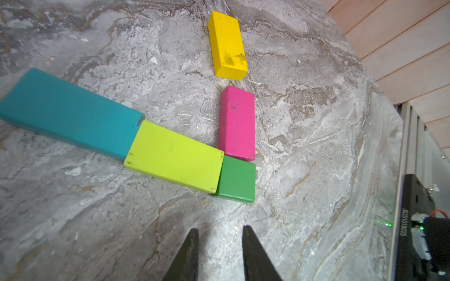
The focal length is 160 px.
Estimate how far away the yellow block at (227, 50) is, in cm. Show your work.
Real size ≈ 6.2 cm
Edge pixels: (222, 13), (232, 78)
Size in pixels = √((232 - 222)² + (78 - 13)²) = 66 px
Distance = focal length × real size / size in pixels = 160 × 6.2 / 66 = 15.0 cm
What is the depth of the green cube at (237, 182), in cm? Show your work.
Real size ≈ 2.8 cm
Edge pixels: (234, 199), (243, 160)
Size in pixels = √((243 - 234)² + (199 - 160)²) = 40 px
Distance = focal length × real size / size in pixels = 160 × 2.8 / 40 = 11.2 cm
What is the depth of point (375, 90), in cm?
30.8
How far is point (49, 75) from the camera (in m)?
0.086
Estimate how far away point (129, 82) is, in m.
0.116
